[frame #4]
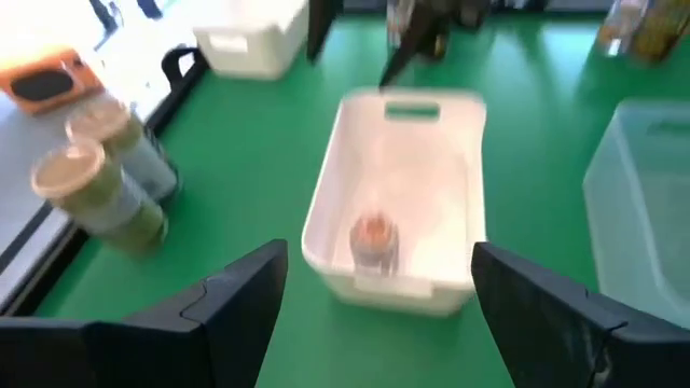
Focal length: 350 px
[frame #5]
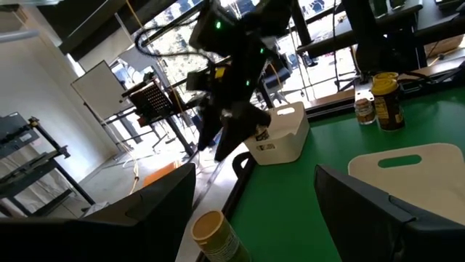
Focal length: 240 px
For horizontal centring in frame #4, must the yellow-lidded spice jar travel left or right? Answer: right
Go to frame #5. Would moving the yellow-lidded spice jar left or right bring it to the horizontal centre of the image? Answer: left
